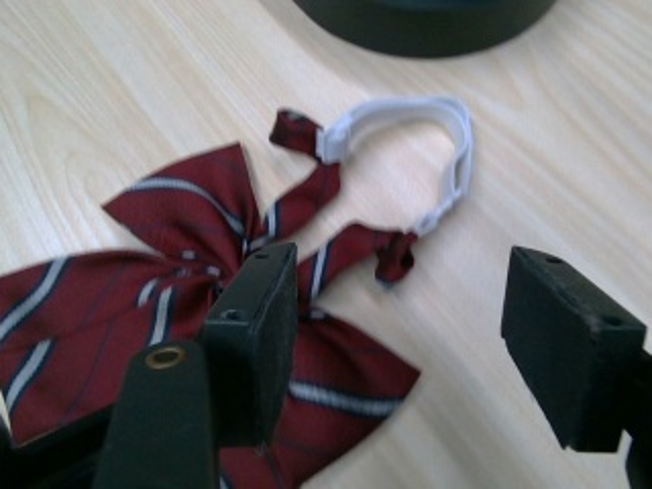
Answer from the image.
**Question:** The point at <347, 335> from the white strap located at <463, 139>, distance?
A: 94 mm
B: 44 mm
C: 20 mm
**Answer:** A

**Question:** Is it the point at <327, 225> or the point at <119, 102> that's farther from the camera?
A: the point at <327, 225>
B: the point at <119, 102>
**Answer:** B

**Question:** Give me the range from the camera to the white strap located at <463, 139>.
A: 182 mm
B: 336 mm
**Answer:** A

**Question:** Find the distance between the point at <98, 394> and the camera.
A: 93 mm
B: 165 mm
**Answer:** B

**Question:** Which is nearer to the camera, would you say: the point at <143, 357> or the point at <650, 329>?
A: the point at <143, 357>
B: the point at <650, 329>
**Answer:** A

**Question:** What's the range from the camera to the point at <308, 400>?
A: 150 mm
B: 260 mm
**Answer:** A

